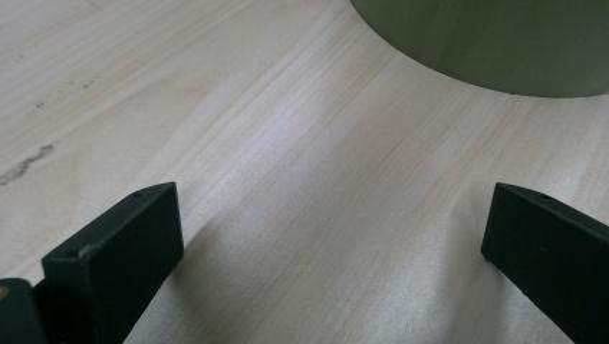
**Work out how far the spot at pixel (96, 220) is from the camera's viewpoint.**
6.5 cm.

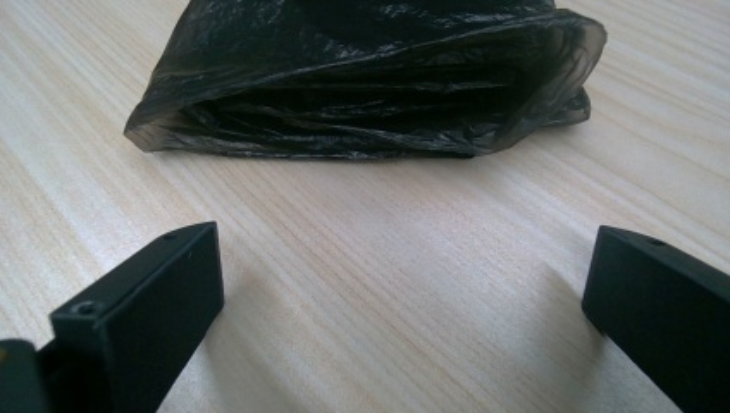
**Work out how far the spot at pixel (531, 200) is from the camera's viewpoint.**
10.9 cm.

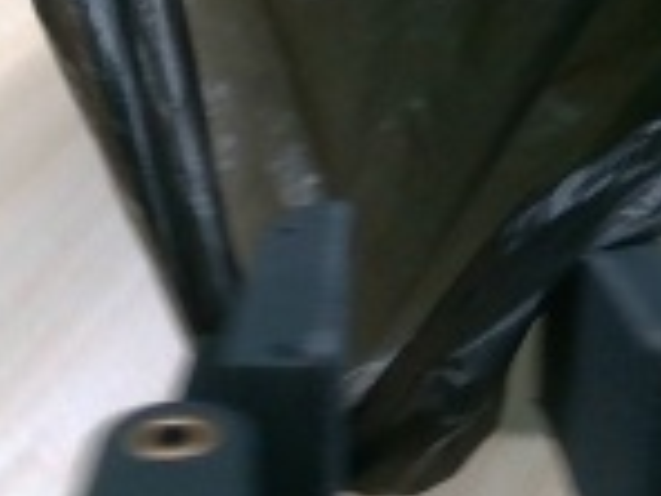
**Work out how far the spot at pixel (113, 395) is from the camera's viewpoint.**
25.6 cm.

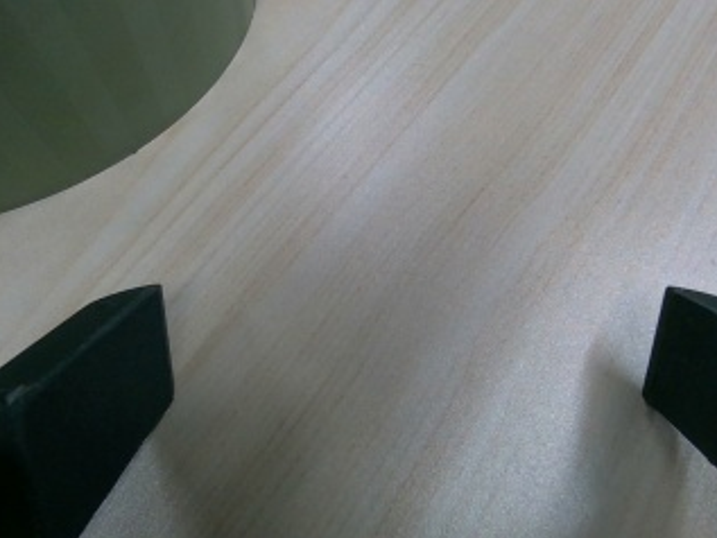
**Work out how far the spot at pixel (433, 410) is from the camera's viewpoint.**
9.5 cm.

